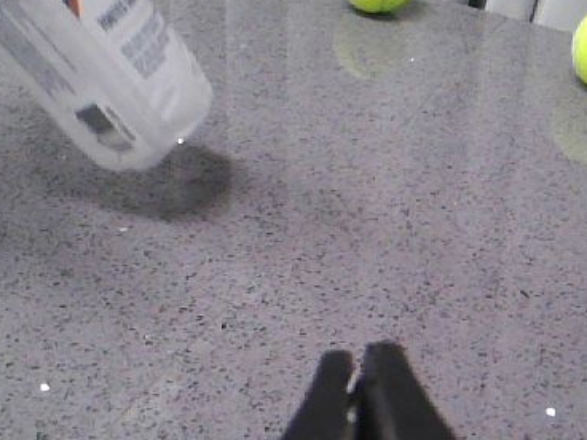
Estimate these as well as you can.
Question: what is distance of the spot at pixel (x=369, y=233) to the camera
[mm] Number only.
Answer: 429

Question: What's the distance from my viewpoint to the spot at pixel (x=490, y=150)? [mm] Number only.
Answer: 506

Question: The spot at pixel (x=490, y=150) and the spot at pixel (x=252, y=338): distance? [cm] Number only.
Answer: 22.9

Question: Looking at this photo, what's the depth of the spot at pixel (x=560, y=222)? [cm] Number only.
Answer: 44.8

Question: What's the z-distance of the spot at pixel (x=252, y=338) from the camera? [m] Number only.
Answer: 0.363

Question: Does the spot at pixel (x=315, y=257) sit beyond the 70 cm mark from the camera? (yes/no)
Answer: no

